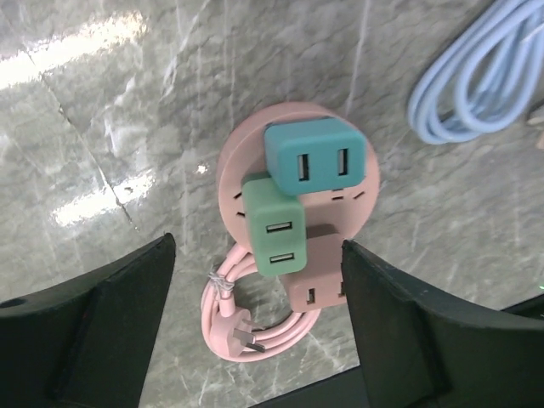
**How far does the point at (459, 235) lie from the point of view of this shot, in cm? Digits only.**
28.0

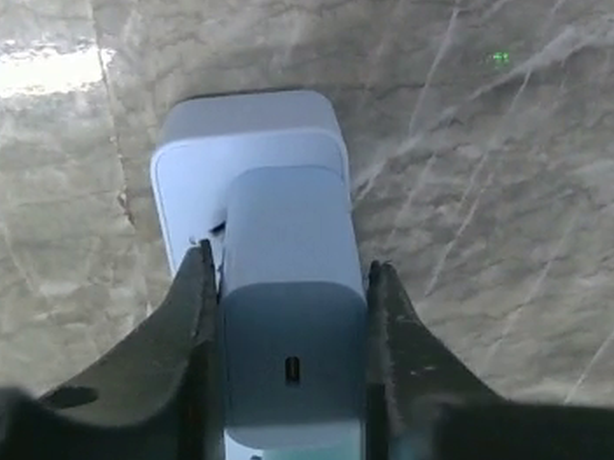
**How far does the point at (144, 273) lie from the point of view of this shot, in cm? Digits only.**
19.9

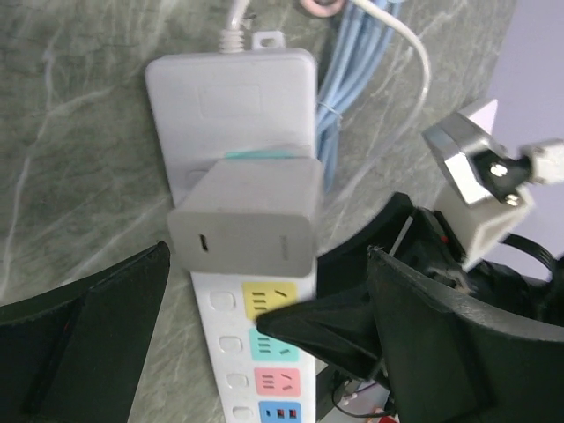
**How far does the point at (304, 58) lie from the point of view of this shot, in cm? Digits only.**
14.7

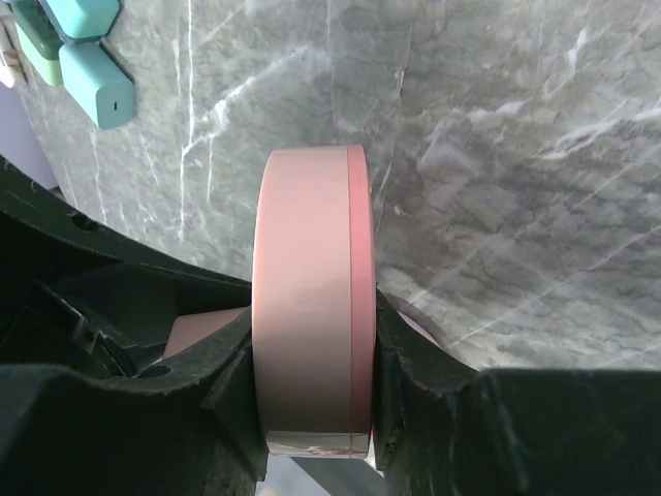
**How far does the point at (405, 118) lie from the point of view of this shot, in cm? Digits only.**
15.6

